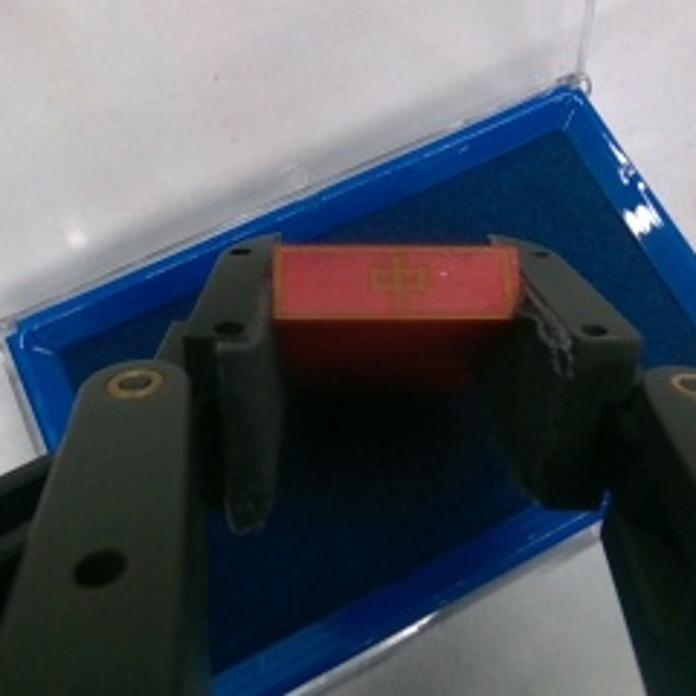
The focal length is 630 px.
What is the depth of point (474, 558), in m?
0.111
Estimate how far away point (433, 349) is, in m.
0.100
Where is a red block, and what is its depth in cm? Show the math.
Pixel: (392, 311)
Edges: (276, 319), (508, 319)
Span in the image = 508 - 276 = 232 px
Actual span ~ 3.5 cm
Depth = focal length * actual span / span in the image = 630 * 3.5 / 232 = 9.5 cm
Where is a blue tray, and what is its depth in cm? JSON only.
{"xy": [404, 520], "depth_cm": 11.3}
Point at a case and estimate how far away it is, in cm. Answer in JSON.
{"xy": [71, 140], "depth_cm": 15.1}
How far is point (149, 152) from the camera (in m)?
0.151
